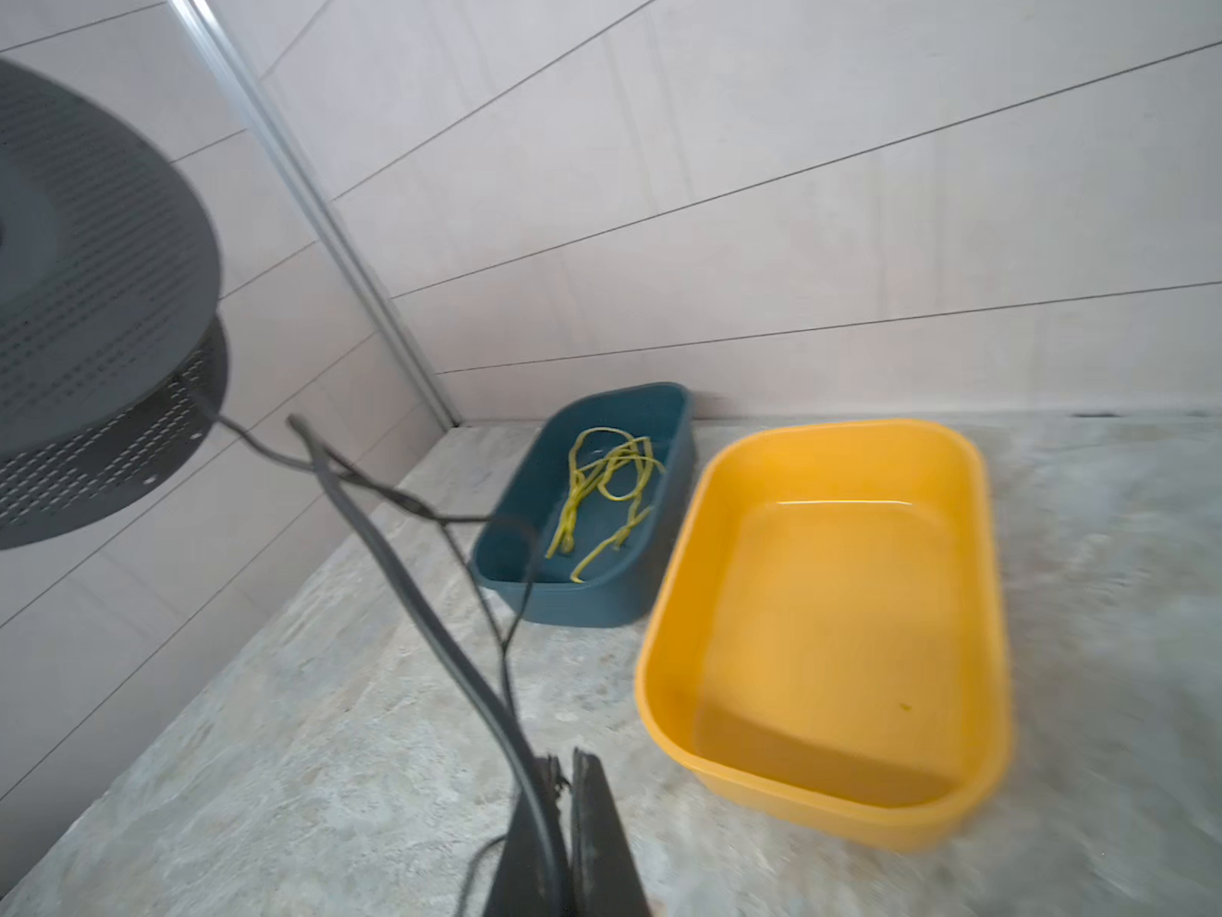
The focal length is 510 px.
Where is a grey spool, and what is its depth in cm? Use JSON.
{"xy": [18, 317], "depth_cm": 19.1}
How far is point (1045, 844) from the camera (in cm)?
22.5
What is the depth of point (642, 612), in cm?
39.3
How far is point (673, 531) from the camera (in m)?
0.428
